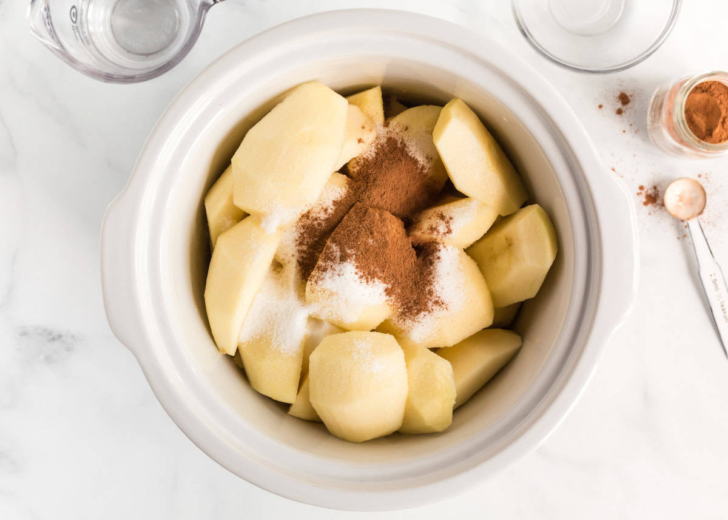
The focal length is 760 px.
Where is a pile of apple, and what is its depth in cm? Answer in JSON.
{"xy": [359, 352], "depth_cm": 40.1}
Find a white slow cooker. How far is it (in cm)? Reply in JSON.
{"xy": [181, 261], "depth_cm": 41.9}
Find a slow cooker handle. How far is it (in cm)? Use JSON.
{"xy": [121, 273], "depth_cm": 39.1}
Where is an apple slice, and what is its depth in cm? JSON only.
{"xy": [290, 155], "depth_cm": 40.0}
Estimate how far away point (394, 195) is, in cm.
42.9
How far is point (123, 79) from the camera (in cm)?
47.4
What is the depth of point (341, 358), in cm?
40.2
